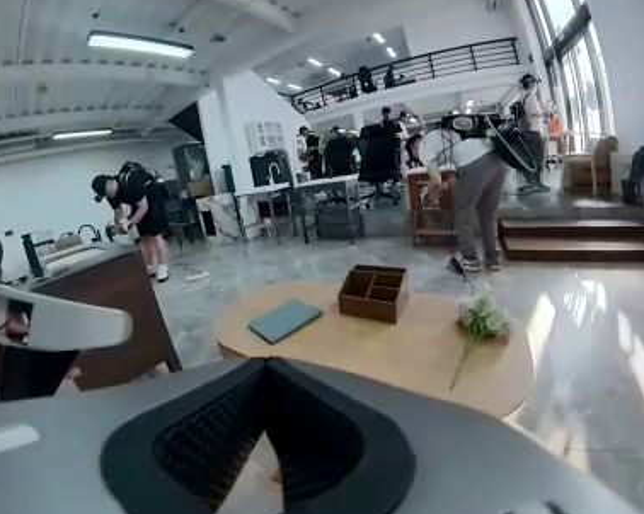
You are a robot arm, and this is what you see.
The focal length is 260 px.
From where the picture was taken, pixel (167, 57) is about 2.38 m away.
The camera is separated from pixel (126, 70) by 2.18 m.
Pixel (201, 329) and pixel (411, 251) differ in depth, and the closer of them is pixel (201, 329).
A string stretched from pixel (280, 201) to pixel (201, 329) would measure 2.48 m.
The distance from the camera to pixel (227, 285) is 2.30 m.
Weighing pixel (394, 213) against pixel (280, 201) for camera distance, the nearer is pixel (394, 213).
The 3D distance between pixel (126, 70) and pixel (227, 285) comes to 3.11 m.
